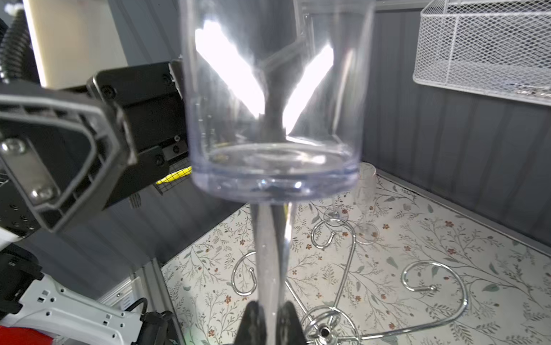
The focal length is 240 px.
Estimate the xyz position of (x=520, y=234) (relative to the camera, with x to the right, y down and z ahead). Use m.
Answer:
(0.556, 0.133, 0.554)

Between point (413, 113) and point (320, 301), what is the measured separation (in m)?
0.503

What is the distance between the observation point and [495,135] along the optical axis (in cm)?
51.6

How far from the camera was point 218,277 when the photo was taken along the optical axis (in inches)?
26.49

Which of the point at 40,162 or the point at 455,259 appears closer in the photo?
the point at 40,162

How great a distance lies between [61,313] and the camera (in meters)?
0.372

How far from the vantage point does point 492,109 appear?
1.636ft

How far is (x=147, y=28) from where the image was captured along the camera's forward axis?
560mm

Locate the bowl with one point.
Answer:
[275,79]

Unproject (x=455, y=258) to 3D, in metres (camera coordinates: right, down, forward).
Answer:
(0.408, 0.183, 0.552)

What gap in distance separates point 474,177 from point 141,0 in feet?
2.834

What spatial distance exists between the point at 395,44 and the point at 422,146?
259 mm

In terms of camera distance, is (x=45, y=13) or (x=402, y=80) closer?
(x=45, y=13)

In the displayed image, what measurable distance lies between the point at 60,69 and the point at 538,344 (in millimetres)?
712

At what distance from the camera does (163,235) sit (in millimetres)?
777

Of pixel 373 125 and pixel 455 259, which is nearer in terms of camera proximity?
pixel 455 259

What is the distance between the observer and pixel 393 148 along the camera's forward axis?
0.755 metres

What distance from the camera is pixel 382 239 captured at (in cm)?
63.0
